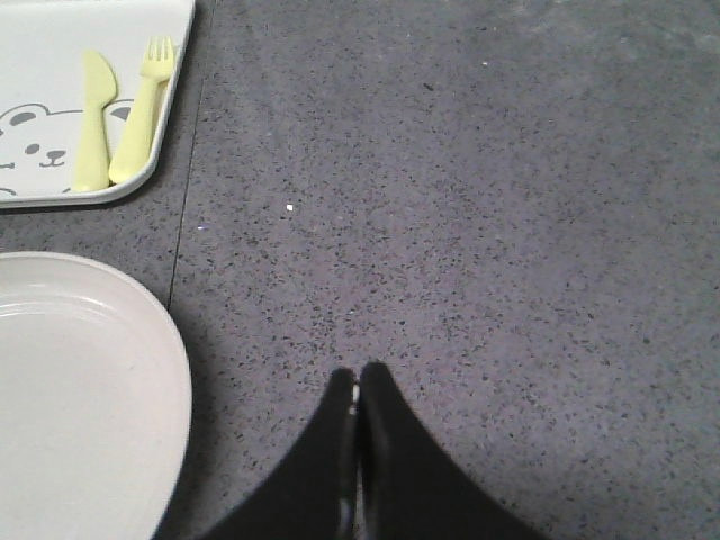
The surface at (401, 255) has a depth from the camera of 31.5 cm.
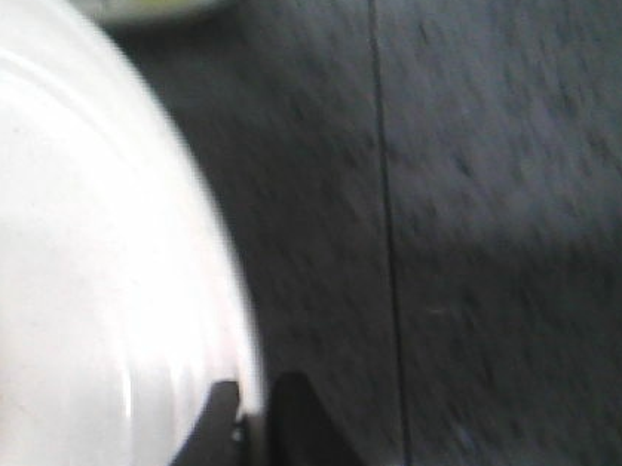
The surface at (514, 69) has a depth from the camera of 18.4 cm.
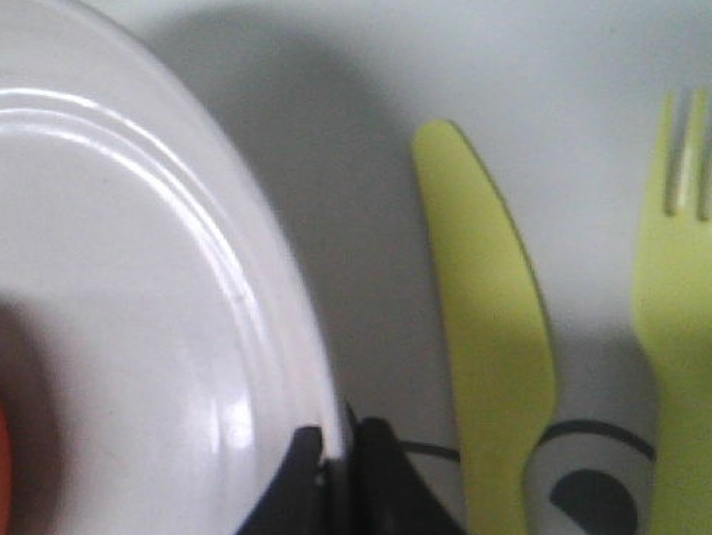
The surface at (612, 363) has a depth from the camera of 15.1 cm.
